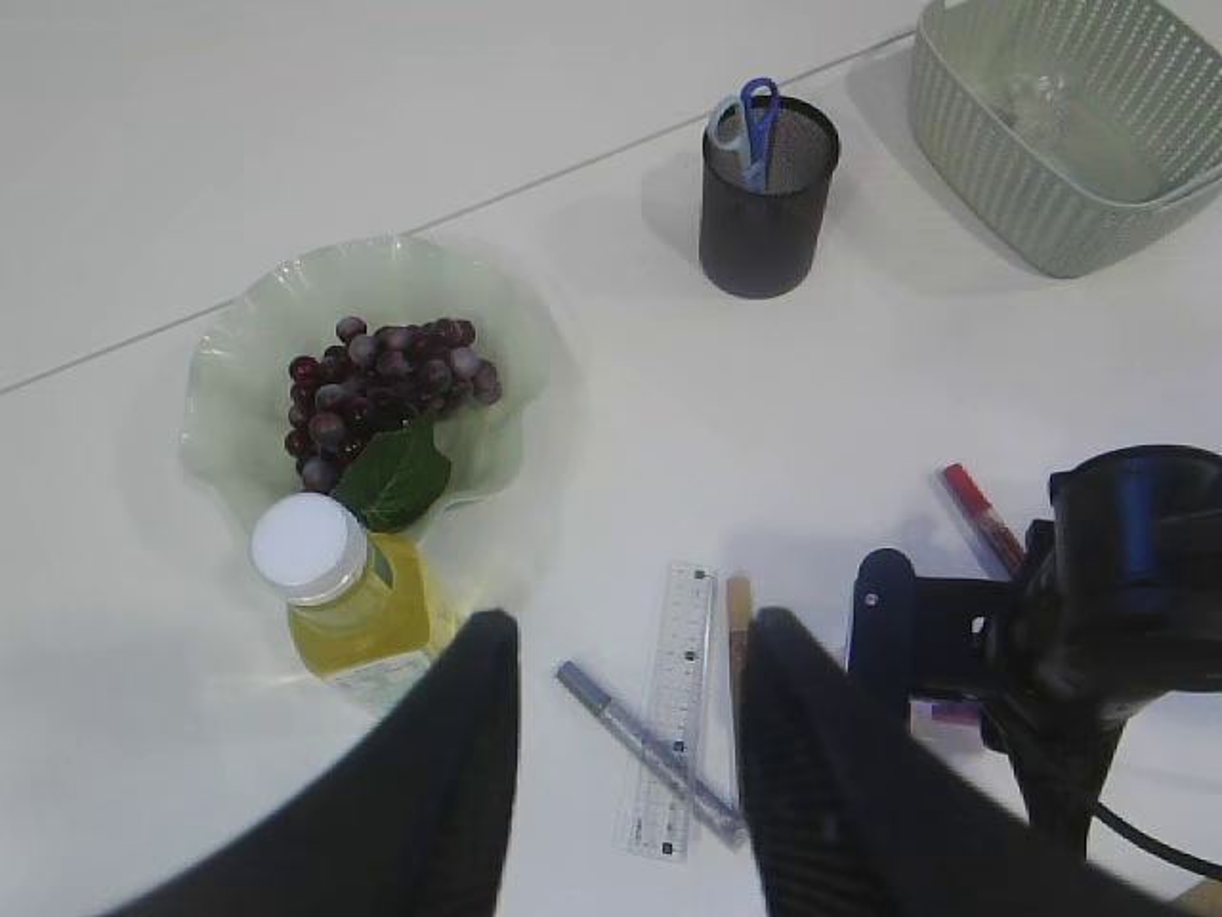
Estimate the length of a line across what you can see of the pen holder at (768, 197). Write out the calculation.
True span ~ 7.4 cm
Opposite edges: (703, 195), (825, 199)
Apparent span = sqrt((825 - 703)**2 + (199 - 195)**2) = 122 px
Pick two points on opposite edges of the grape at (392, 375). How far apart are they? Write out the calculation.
True span ~ 13.3 cm
Opposite edges: (286, 434), (474, 330)
Apparent span = sqrt((474 - 286)**2 + (434 - 330)**2) = 215 px
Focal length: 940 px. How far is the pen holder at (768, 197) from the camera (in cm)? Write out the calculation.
Depth = focal length * true span / apparent span = 940 * 7.4 / 122 = 57.0 cm
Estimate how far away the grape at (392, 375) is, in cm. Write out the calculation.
Depth = focal length * true span / apparent span = 940 * 13.3 / 215 = 58.1 cm
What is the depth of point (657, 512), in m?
0.572
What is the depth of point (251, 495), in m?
0.547
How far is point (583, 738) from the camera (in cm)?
51.3
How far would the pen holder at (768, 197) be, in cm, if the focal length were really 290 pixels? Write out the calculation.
Depth = focal length * true span / apparent span = 290 * 7.4 / 122 = 17.6 cm
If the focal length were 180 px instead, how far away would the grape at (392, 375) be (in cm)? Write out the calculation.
Depth = focal length * true span / apparent span = 180 * 13.3 / 215 = 11.1 cm
